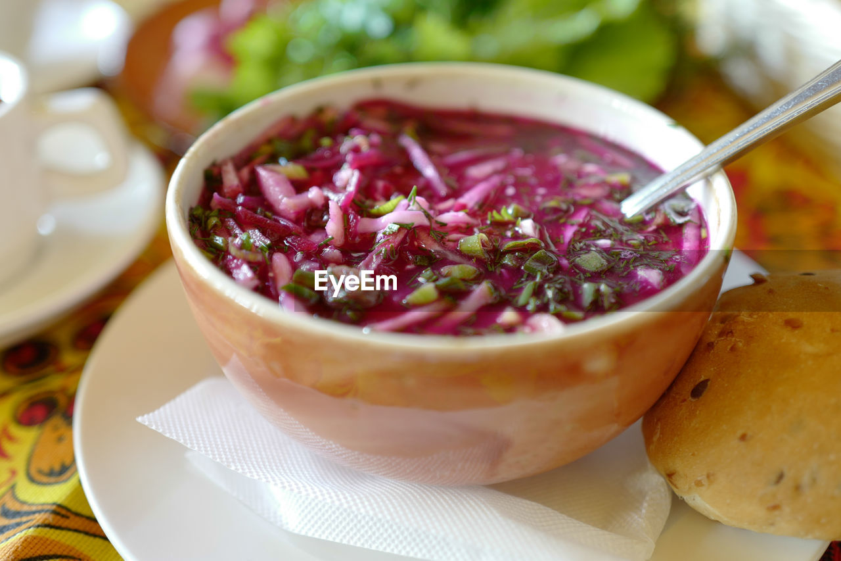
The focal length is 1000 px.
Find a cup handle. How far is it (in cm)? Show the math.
Position in the image: (101, 123)
Endpoints: (75, 89), (96, 192)
Size in the image = √((96 - 75)² + (192 - 89)²) = 105 px
True size ≈ 3.8 cm
Depth = focal length × true size / size in the image = 1000 × 3.8 / 105 = 36.2 cm
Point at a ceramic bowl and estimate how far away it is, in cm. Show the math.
Position in the image: (453, 375)
Endpoints: (196, 320), (717, 291)
Size in the image = √((717 - 196)² + (320 - 291)²) = 522 px
True size ≈ 12.0 cm
Depth = focal length × true size / size in the image = 1000 × 12.0 / 522 = 23.0 cm
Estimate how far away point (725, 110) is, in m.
0.456
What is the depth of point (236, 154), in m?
0.294
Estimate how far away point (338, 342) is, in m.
0.213
